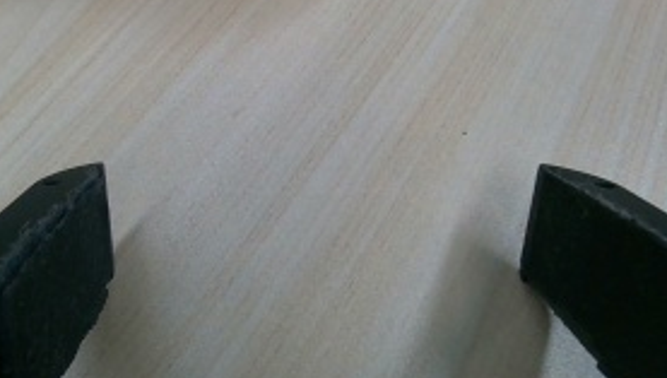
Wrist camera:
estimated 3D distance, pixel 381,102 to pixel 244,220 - 4 cm
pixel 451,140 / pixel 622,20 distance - 6 cm
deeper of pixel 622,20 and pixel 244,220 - pixel 622,20
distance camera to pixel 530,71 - 13 cm
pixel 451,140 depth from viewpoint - 12 cm
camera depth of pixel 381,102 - 12 cm
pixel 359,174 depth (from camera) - 11 cm
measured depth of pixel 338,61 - 13 cm
